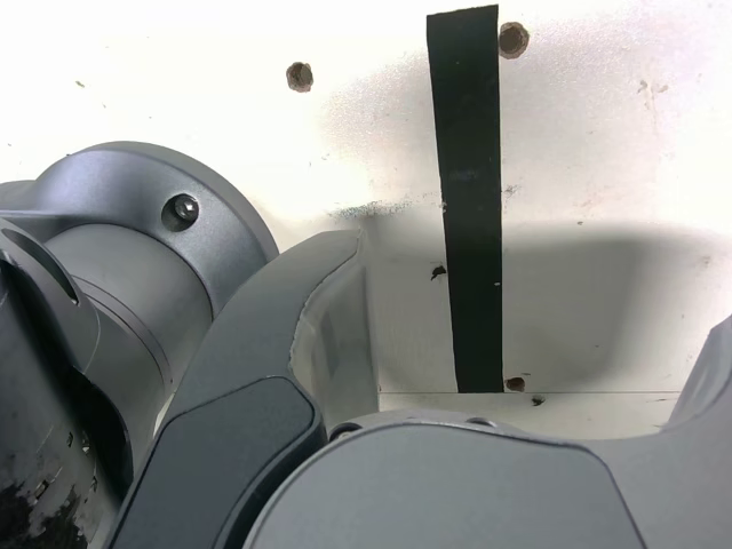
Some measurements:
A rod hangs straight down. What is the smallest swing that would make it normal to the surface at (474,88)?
about 0°

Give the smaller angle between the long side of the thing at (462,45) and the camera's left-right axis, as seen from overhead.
about 81°

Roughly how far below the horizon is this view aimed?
about 58°

